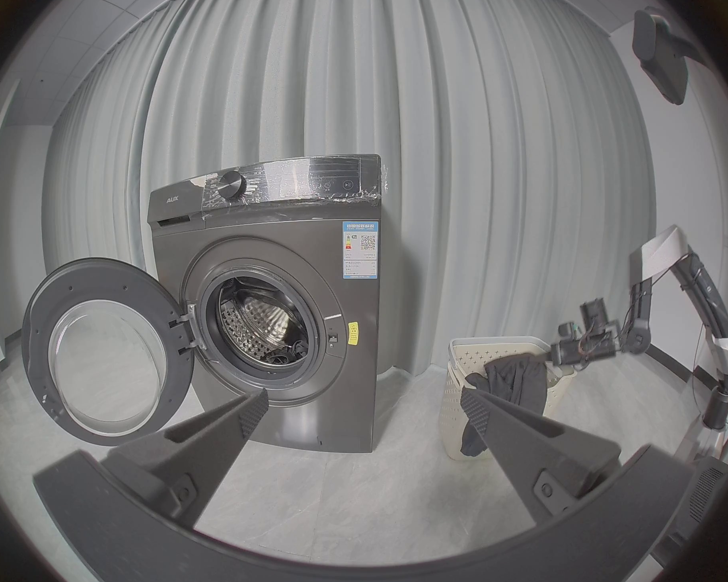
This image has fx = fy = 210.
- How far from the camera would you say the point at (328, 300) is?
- 42.8 cm.
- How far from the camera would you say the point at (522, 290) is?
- 87.6 cm.
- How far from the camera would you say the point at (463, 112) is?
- 64.8 cm.
